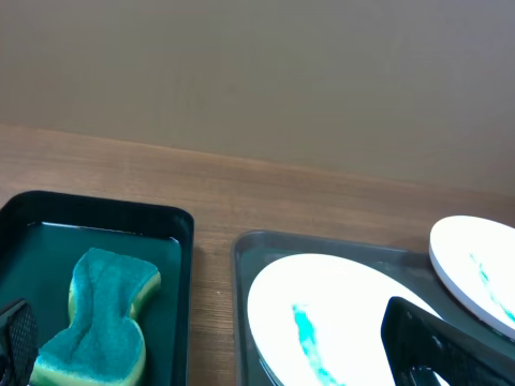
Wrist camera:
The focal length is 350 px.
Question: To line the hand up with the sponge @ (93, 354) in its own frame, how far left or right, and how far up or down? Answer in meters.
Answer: 0.075 meters left; 0.122 meters down.

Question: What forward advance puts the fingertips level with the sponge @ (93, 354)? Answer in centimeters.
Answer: Around 8.6 centimeters.

